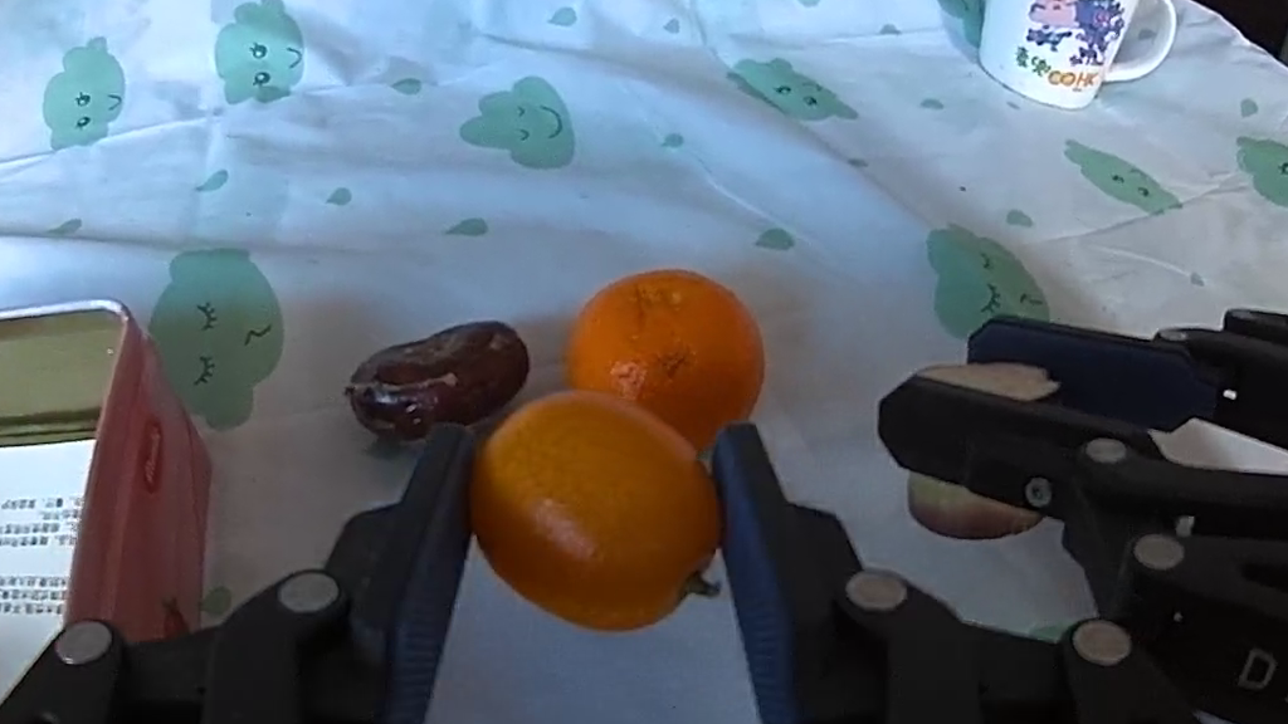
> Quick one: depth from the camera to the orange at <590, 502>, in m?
0.102 m
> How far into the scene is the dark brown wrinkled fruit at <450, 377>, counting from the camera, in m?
0.164 m
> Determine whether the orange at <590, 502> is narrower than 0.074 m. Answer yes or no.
yes
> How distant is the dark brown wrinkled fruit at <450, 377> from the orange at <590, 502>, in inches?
2.7 in
